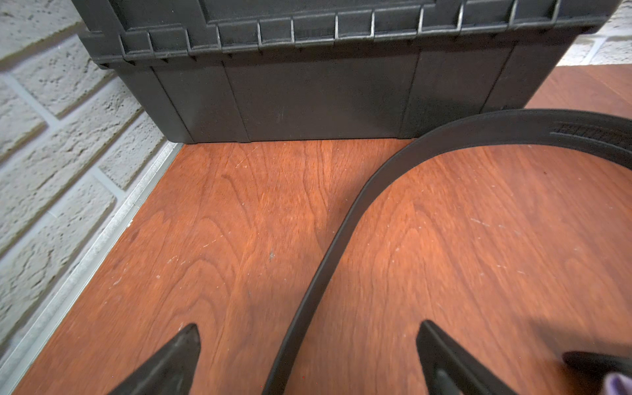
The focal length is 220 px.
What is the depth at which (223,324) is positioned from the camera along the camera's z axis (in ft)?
0.51

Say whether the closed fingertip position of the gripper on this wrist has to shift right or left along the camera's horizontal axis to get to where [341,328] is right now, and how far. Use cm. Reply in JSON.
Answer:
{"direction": "right", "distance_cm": 2.0}

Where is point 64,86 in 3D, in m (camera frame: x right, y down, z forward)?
(-0.241, -0.108, 0.216)

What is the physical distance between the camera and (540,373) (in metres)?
0.12

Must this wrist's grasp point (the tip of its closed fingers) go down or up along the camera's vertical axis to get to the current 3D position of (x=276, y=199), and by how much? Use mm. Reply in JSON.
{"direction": "up", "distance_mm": 54}

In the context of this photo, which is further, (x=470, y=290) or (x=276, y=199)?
(x=276, y=199)

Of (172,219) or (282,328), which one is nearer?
(282,328)

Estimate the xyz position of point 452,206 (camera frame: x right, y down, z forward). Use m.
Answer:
(0.123, 0.003, 0.194)

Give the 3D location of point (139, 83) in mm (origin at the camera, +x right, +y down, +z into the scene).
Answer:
(-168, -111, 217)

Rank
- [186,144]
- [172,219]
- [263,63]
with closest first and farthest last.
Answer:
1. [263,63]
2. [172,219]
3. [186,144]

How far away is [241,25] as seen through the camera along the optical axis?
0.558ft

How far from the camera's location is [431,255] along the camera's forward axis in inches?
6.69

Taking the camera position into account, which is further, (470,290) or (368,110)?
(368,110)

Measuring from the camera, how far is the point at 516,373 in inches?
4.88

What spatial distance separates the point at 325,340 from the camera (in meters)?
0.14

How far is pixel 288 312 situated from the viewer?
156mm

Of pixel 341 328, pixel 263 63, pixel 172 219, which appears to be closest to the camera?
pixel 341 328

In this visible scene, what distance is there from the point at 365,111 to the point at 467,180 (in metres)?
0.12

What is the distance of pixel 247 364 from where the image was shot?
0.14 metres

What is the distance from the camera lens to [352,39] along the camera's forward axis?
16.6cm

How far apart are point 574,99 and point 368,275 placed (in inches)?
13.44

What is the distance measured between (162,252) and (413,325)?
0.21m

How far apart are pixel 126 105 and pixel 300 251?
0.29 metres

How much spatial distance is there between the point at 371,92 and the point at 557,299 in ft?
0.65

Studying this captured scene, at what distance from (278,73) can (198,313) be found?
19.6 centimetres

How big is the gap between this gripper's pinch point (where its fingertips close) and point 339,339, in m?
0.06

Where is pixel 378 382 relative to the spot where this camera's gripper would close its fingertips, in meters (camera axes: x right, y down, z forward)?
(0.038, 0.046, 0.032)
